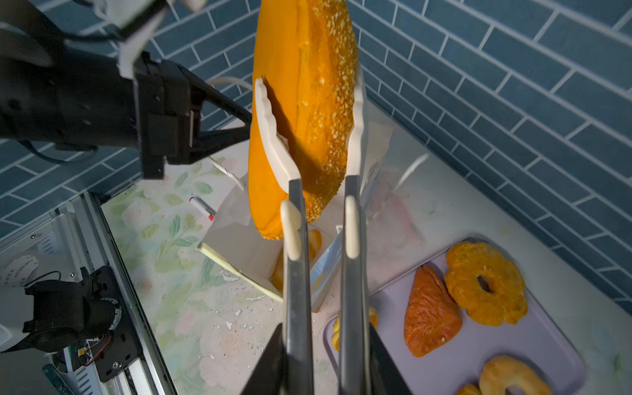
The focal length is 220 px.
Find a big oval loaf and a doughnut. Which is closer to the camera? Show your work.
Big oval loaf: pixel (306, 50), depth ≈ 11.2 cm
Doughnut: pixel (475, 261), depth ≈ 41.9 cm
Depths: 11.2 < 41.9
Answer: big oval loaf
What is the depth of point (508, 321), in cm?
38.5
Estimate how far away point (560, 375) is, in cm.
38.1
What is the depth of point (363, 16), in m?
0.53
